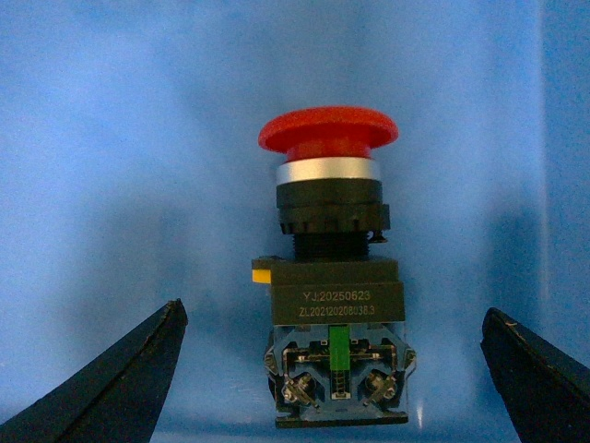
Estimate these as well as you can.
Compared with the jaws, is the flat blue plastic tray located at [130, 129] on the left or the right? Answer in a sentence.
In the photo, the flat blue plastic tray located at [130, 129] is found to the left of the gripper.

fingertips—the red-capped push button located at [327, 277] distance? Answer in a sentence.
The red-capped push button located at [327, 277] lies roughly 1.6 cm from the fingertips.

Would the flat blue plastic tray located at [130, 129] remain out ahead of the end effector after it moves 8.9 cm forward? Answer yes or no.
No.

